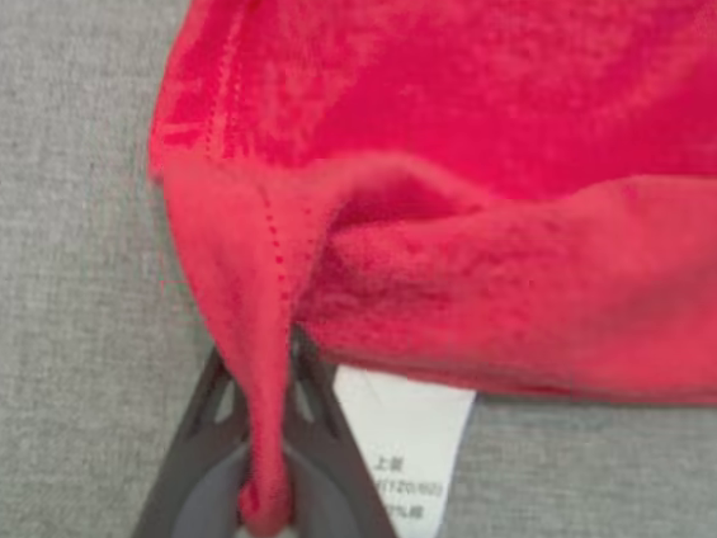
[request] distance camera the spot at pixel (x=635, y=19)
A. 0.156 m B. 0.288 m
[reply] A
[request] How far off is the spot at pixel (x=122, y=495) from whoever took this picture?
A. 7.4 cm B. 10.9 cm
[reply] B
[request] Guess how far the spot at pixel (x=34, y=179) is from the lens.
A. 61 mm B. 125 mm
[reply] B
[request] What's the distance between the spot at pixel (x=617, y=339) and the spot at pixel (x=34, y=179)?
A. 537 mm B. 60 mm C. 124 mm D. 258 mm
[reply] C
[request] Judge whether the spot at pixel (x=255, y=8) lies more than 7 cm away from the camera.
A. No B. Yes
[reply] B
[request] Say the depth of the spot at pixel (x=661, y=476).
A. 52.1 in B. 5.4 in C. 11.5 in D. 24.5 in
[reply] B
